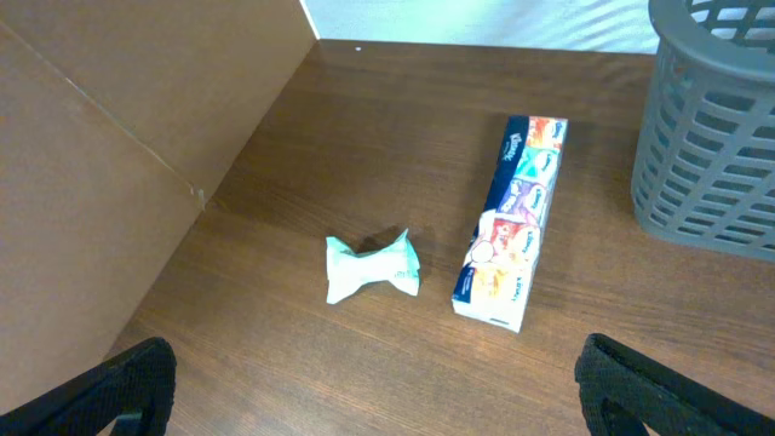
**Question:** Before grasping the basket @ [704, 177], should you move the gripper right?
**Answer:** Yep

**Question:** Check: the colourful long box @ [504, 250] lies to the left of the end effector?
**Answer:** Nope

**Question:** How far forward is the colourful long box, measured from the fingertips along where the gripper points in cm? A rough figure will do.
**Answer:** 30

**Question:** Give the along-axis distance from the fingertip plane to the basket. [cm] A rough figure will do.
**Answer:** 22

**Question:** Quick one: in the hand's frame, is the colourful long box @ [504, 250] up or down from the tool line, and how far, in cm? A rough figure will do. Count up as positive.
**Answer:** -14

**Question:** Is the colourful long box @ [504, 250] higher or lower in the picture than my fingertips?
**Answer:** Higher

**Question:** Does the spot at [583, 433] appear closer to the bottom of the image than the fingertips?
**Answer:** Yep

